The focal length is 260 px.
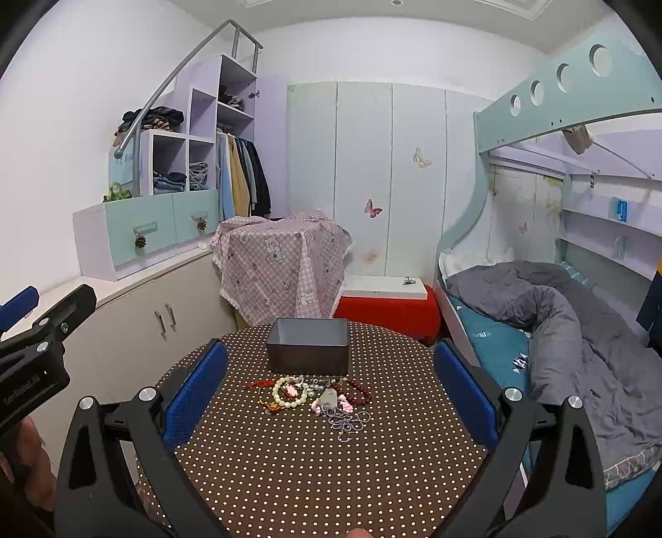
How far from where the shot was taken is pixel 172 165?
102.0 cm

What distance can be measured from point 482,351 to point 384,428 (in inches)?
31.33

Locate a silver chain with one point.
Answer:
(347, 419)

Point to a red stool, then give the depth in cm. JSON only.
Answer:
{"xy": [389, 311], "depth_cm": 156.1}

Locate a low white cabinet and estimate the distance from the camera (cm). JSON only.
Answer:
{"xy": [137, 298], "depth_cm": 70.0}

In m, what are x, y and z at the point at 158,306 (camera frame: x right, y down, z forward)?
(-0.648, 0.137, 0.803)

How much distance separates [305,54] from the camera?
4.709ft

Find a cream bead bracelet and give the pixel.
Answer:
(289, 392)

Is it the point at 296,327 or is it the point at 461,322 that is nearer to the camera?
the point at 296,327

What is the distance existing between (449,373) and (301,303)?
1.056 metres

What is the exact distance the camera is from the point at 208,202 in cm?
121.3

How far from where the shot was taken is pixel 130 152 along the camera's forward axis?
777 mm

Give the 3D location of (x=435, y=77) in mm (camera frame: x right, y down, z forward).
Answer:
(763, -1400, 1346)

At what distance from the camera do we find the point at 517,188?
1.459 meters

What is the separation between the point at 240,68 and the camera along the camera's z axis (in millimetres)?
1234

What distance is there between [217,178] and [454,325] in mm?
1535

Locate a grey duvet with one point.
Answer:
(558, 323)

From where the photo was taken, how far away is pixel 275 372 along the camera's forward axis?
431mm

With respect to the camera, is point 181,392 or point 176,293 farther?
point 176,293

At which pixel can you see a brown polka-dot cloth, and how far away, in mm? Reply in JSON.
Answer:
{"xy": [314, 467], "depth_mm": 246}

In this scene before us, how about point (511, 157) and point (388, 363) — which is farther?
point (511, 157)

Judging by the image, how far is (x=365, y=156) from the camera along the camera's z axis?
5.358 feet

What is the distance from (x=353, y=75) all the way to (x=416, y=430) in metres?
1.997
